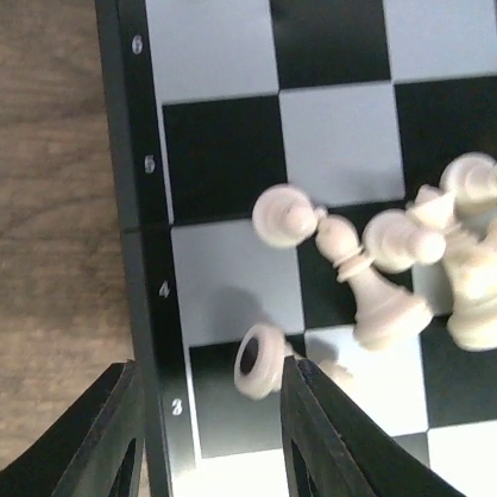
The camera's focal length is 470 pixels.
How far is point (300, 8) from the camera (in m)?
0.125
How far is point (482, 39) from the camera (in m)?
0.128
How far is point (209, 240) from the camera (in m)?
0.124
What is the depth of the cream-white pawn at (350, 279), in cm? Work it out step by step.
True span ≈ 3.2 cm
Opposite edges: (316, 243), (408, 338)
Span in the image = sqrt((408 - 316)^2 + (338 - 243)^2) = 132 px
Depth = focal length * true span / span in the image = 470 * 3.2 / 132 = 11.4 cm
